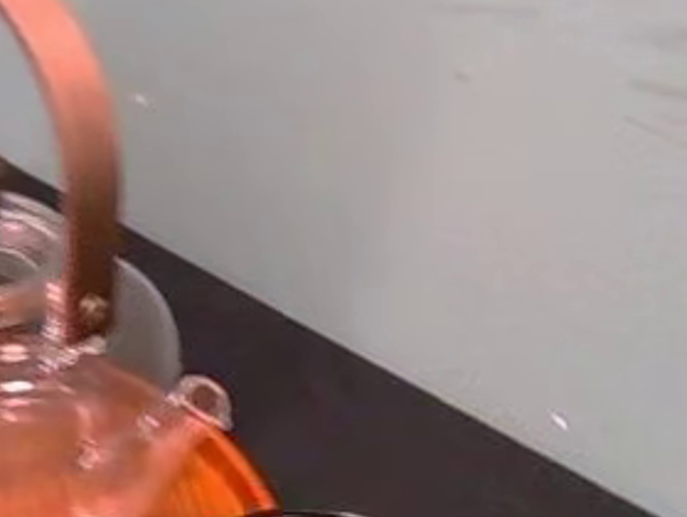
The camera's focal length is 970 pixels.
| relative depth the surface at column 397, row 247 wrt the surface at column 20, row 348 | 18.1 cm |
| the surface at column 392, row 6 distance to camera | 44.4 cm |
| the surface at column 653, row 134 depth value | 38.0 cm |
| front-most of the surface at column 144, row 503, the surface at column 368, row 343 | The surface at column 144, row 503 |
| est. distance the surface at column 368, row 343 to the surface at column 20, row 348 | 23.3 cm |
| the surface at column 405, row 508 distance from lens | 38.2 cm |
| dist the surface at column 405, row 508 to the surface at column 144, row 503 | 12.0 cm |
